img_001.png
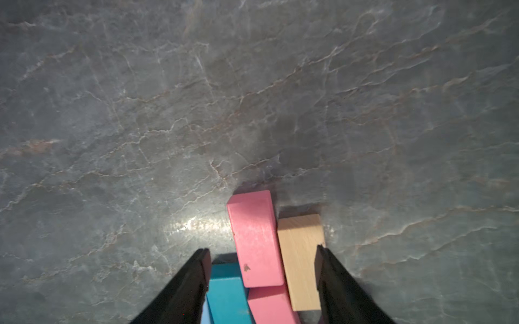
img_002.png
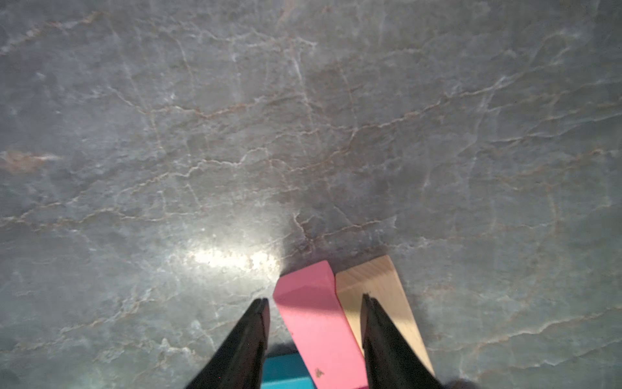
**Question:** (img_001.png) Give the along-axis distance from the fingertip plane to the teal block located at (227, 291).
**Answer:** Approx. 1.7 cm

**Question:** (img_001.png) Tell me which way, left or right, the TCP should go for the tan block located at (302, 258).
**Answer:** Right

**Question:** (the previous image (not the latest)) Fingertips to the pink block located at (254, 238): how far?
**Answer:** Approx. 2.8 cm

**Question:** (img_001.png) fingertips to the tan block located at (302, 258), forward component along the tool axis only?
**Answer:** Approx. 1.9 cm

